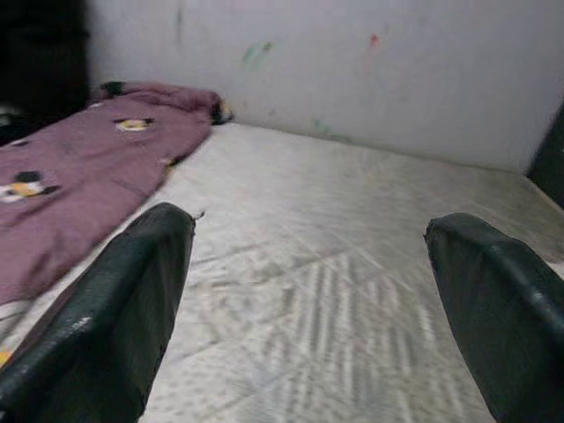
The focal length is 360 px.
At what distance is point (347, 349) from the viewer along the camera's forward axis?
58.0cm

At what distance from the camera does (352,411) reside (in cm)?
49.3

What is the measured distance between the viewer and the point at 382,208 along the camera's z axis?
100.9 centimetres

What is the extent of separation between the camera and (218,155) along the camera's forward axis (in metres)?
1.168

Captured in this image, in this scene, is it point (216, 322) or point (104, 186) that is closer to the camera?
point (216, 322)

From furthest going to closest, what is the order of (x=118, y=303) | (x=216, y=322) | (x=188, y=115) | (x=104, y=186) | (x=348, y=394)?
(x=188, y=115)
(x=104, y=186)
(x=216, y=322)
(x=348, y=394)
(x=118, y=303)

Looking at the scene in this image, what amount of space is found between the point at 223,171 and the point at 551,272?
3.415 ft

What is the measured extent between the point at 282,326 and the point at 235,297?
10.1 cm

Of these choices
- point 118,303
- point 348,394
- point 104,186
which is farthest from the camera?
point 104,186

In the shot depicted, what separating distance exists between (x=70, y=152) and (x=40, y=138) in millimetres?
133

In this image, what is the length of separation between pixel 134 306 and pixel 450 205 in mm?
1149

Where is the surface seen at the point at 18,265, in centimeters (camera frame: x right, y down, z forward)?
(-43.9, 9.5, 60.3)

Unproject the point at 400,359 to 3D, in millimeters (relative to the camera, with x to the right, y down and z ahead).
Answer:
(191, 241, 578)

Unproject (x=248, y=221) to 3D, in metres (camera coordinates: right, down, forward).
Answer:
(-0.078, 0.031, 0.862)

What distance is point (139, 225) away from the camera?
8.0 cm

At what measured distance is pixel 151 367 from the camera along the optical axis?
0.076m

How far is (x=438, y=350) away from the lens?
0.603 m

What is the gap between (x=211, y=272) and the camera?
695 mm

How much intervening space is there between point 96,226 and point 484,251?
2.585 feet

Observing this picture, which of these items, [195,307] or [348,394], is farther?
[195,307]

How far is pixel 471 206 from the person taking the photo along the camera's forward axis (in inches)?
43.14

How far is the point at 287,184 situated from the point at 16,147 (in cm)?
75.4
